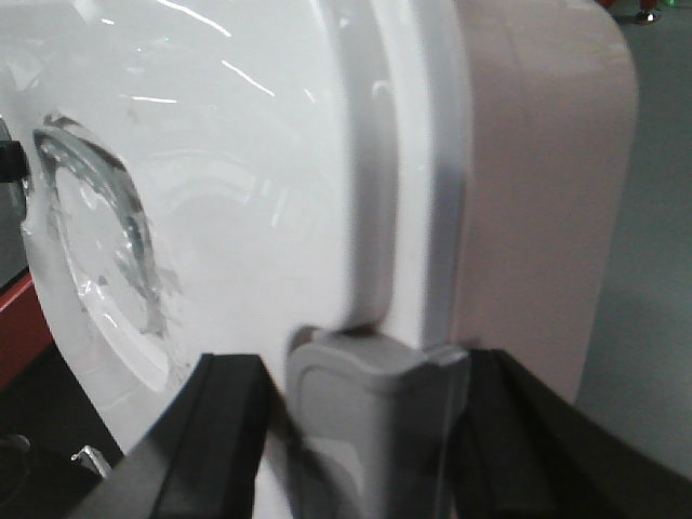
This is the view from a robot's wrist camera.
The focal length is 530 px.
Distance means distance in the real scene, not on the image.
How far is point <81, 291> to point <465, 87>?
About 27.3 cm.
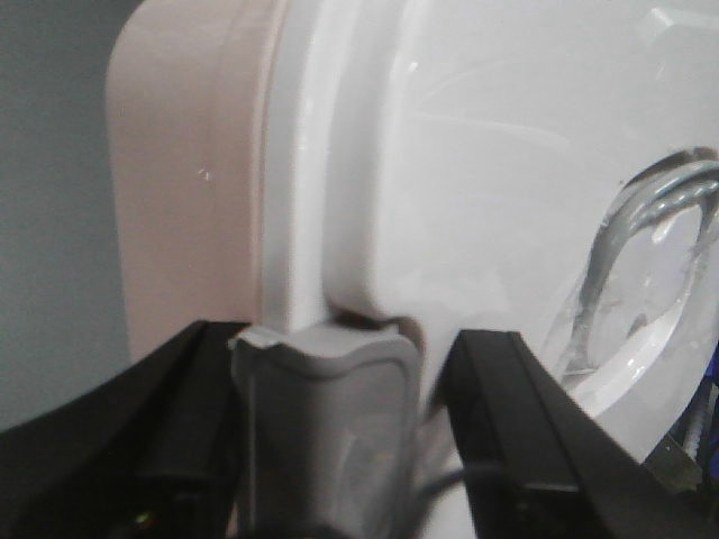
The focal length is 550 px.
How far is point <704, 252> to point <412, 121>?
About 16.7 cm.
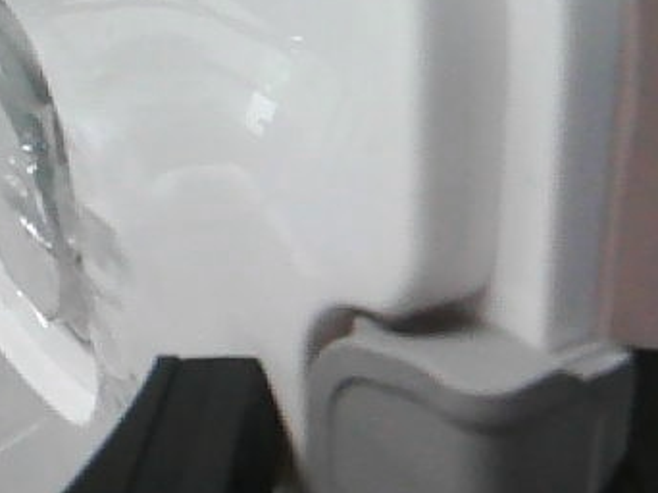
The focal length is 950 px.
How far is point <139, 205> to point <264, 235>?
About 3.7 cm.
